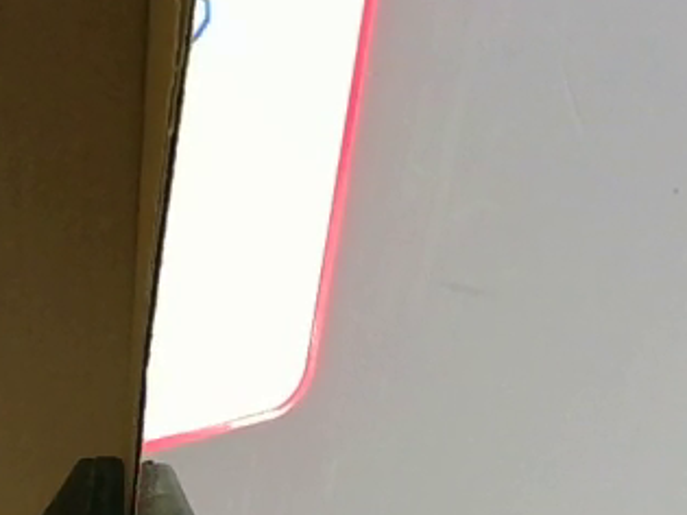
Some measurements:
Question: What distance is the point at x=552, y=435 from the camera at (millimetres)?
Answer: Approximately 497 millimetres

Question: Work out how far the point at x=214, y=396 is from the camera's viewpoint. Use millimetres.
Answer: Approximately 432 millimetres

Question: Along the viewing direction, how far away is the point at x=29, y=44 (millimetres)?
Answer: Approximately 150 millimetres

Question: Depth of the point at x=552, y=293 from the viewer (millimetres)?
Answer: Approximately 479 millimetres

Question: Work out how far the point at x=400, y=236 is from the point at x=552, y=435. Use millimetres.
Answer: Approximately 128 millimetres

